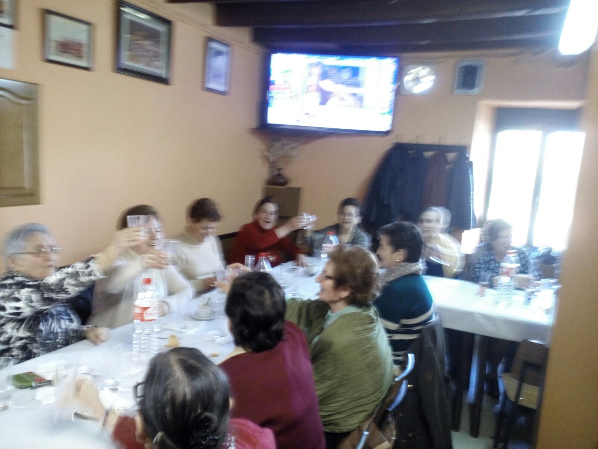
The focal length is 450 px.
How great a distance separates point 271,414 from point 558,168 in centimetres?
468

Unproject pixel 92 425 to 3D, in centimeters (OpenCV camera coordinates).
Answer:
(-57, 56, 126)

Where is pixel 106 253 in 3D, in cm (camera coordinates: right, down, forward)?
(-71, 11, 168)

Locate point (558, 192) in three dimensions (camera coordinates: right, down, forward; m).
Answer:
(2.77, -0.34, 4.85)

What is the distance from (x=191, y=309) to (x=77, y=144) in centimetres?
137

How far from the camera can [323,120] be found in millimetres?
4508

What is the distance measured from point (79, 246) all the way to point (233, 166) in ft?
6.37

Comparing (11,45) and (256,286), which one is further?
(11,45)

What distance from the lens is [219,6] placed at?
389 centimetres

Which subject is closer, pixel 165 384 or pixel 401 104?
pixel 165 384

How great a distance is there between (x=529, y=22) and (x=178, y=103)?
9.34 ft

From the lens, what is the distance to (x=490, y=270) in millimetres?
3375

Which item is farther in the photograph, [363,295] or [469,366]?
[469,366]

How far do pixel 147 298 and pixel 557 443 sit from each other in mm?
1765

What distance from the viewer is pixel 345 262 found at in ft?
6.16

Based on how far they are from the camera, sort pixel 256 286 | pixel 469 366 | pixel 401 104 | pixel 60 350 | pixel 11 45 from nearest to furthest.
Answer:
pixel 256 286 → pixel 60 350 → pixel 11 45 → pixel 469 366 → pixel 401 104

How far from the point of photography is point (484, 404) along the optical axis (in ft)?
10.4

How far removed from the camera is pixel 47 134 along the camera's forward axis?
2.66 meters

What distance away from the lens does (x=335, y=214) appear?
5.11 meters

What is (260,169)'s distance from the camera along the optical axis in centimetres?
506

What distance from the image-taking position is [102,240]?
3105 mm

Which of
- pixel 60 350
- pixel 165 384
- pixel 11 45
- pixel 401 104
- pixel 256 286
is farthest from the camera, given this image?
pixel 401 104

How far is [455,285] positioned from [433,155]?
1.75m
